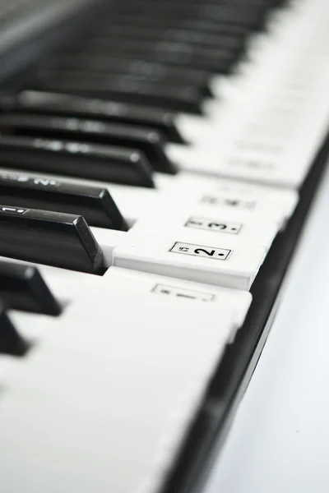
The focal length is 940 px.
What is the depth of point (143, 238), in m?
0.30
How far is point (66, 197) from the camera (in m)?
0.32
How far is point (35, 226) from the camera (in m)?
0.30
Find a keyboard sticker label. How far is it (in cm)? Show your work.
Position in the image: (201, 251)
Opposite edges: (171, 247), (229, 255)
Size in the image = √((229 - 171)² + (255 - 247)²) = 59 px
Real size ≈ 1.8 cm
Distance from the camera = focal length × real size / size in the image = 940 × 1.8 / 59 = 28.7 cm
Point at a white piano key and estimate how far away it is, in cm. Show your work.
Position in the image: (192, 258)
Opposite edges: (114, 248), (261, 264)
Size in the image = √((261 - 114)² + (264 - 248)²) = 148 px
Real size ≈ 4.6 cm
Distance from the camera = focal length × real size / size in the image = 940 × 4.6 / 148 = 29.2 cm
